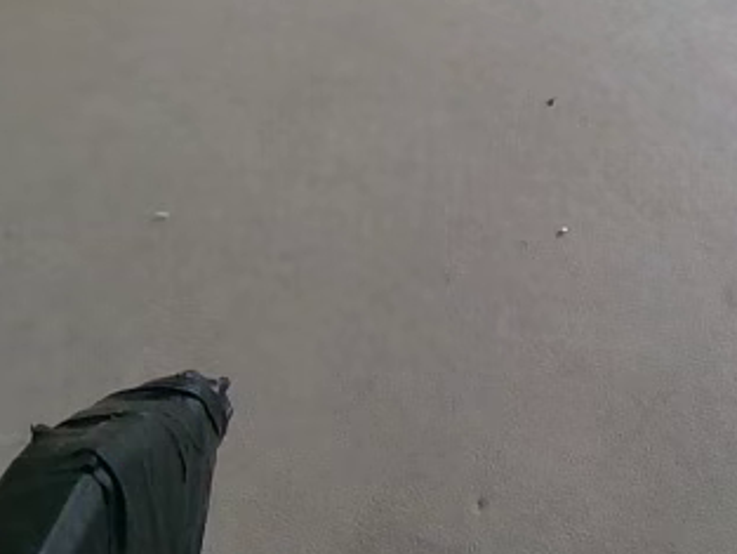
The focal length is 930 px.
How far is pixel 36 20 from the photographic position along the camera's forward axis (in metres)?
0.24

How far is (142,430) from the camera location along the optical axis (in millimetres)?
81

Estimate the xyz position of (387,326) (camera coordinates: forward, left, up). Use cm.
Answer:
(16.6, -0.4, -0.9)

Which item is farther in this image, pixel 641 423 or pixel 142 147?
pixel 142 147

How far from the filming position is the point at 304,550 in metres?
0.14

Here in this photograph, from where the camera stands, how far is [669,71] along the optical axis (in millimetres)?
210

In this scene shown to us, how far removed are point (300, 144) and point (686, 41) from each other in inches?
3.75

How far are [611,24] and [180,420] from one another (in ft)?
0.56

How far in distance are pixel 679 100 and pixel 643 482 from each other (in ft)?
0.32

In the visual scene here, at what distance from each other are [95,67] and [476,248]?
0.11 metres

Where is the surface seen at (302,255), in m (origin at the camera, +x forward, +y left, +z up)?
(0.179, 0.012, 0.004)

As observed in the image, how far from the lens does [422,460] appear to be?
14.6cm

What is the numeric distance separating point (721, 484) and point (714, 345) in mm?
28

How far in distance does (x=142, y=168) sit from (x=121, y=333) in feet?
0.15

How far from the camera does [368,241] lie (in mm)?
181

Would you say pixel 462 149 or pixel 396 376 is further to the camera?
pixel 462 149

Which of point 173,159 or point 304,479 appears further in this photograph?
point 173,159

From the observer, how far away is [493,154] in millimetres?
195

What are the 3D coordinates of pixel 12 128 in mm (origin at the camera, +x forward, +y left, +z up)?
(213, 78, 33)

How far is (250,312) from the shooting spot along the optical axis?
0.17 meters

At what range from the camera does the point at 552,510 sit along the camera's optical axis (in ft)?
0.45
